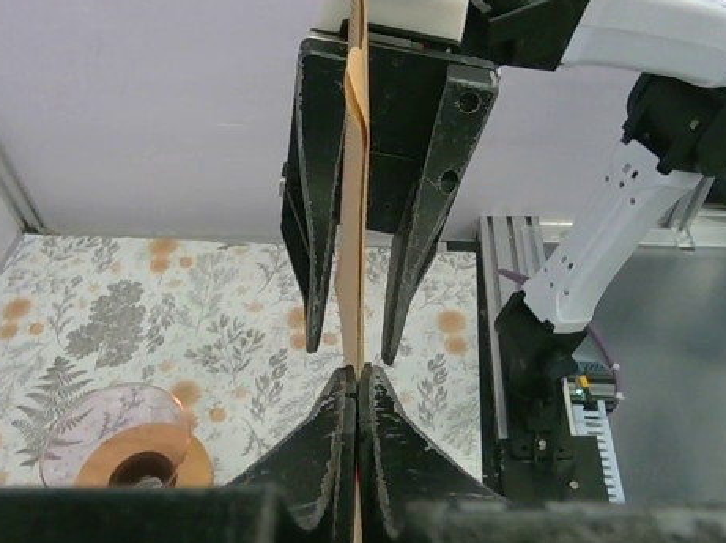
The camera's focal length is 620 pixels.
How much further from the camera does the spot at [495, 184] appear to be than the spot at [644, 424]?
Answer: 21.7cm
What depth does the camera see the spot at [41, 213] at?
Answer: 101.0cm
I wonder if the spot at [585, 55] is further away from the camera than the spot at [684, 348].
Answer: nope
